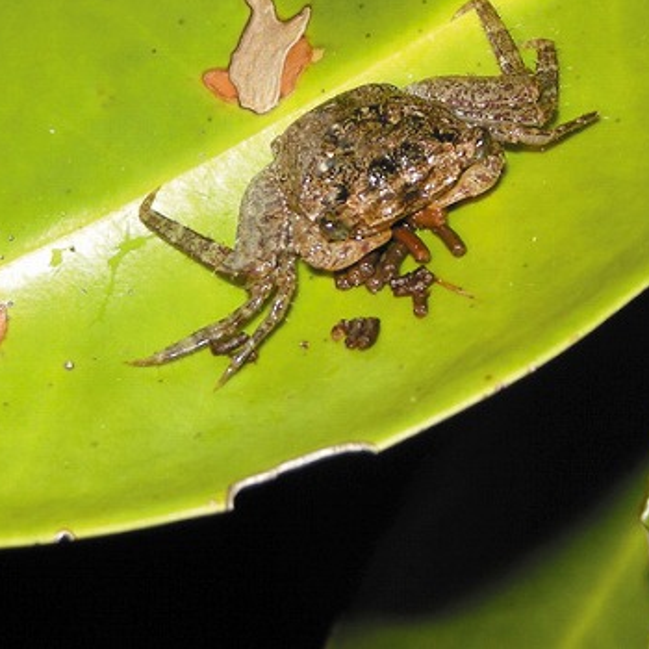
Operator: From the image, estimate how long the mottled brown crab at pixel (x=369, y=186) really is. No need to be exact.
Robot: It comes to about 50 mm.
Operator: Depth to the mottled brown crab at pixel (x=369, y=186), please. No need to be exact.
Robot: Around 203 mm.
